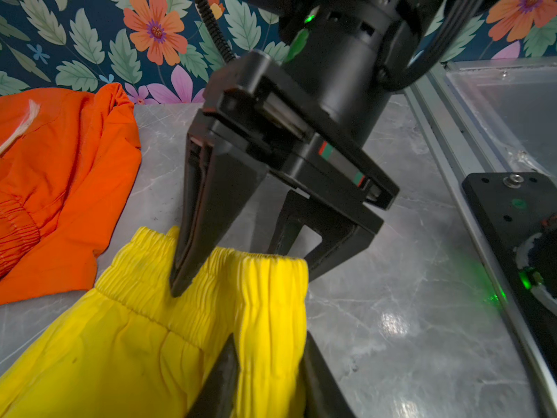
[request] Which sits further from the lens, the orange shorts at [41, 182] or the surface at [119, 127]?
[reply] The surface at [119, 127].
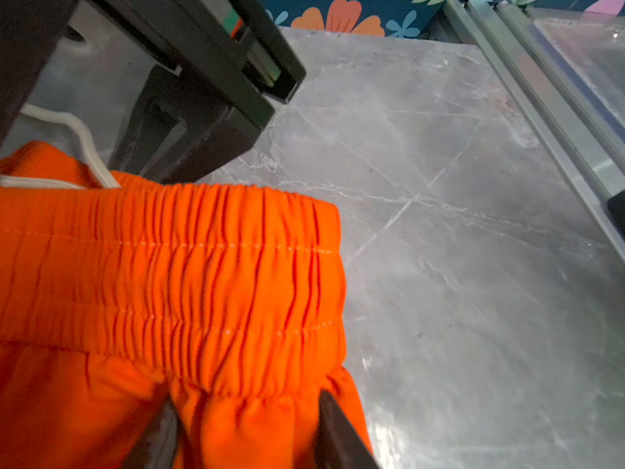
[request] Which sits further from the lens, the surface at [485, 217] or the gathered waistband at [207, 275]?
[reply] The surface at [485, 217].
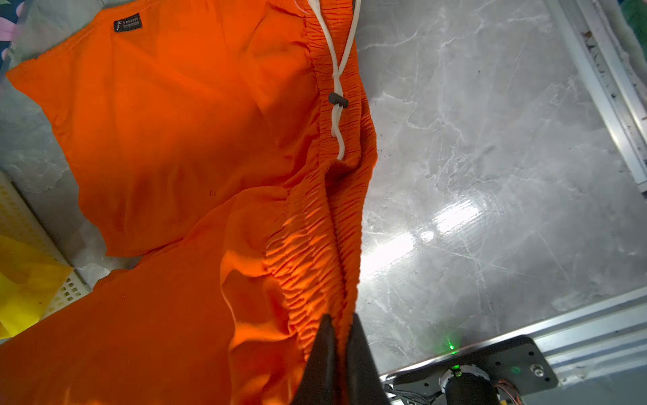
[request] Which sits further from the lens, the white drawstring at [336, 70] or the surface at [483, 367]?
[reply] The surface at [483, 367].
